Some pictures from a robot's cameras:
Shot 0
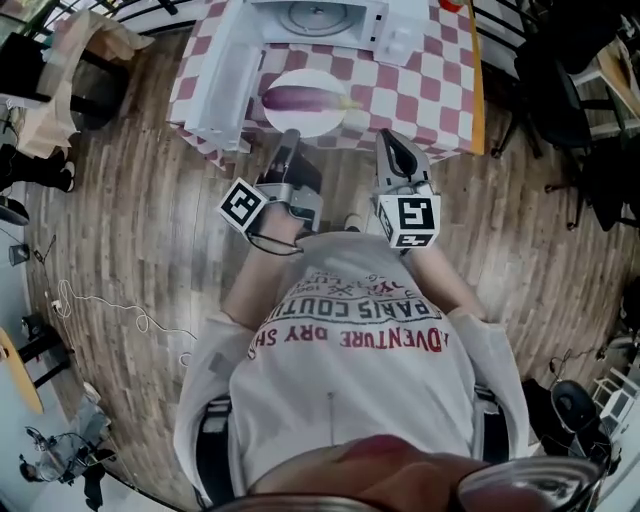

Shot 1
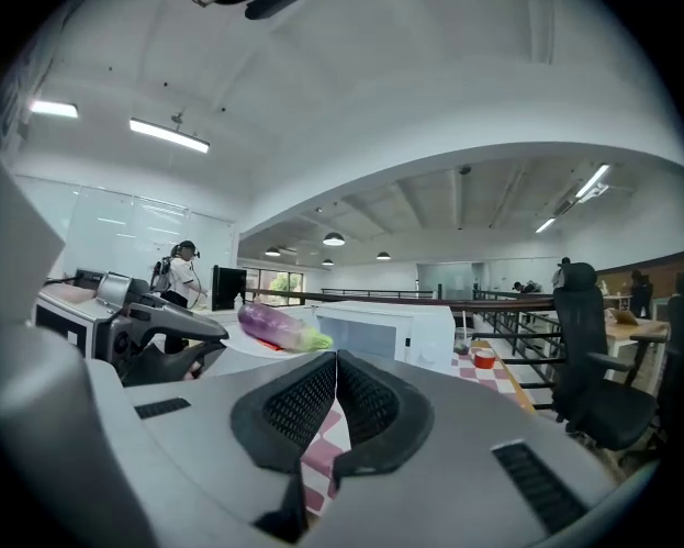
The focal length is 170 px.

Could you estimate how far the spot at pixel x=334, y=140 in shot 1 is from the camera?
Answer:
about 1.85 m
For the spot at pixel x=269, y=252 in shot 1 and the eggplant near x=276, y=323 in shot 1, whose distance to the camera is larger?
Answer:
the spot at pixel x=269, y=252 in shot 1
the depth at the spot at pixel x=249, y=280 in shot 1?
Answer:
about 5.61 m
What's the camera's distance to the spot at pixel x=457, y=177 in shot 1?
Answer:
about 2.82 m
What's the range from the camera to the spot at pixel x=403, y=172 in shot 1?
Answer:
about 1.37 m
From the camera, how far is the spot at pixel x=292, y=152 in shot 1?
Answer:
about 2.43 m
